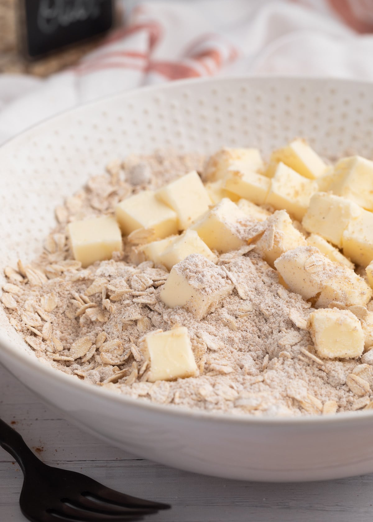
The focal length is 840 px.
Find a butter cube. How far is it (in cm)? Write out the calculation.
Position in the image: (321, 278)
Endpoints: (277, 259), (369, 298)
Span in the image = √((369 − 277)² + (298 − 259)²) = 100 px
Real span ≈ 3.1 cm
Depth = focal length × real span ÷ span in the image = 840 × 3.1 ÷ 100 = 26.0 cm
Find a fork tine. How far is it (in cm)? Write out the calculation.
Position in the image: (106, 507)
Endpoints: (61, 500), (156, 512)
Span in the image = √((156 − 61)² + (512 − 500)²) = 96 px
Real span ≈ 2.6 cm
Depth = focal length × real span ÷ span in the image = 840 × 2.6 ÷ 96 = 22.8 cm
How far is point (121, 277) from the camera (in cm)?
27.9
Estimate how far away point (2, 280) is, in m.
0.280
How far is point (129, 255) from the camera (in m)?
0.298
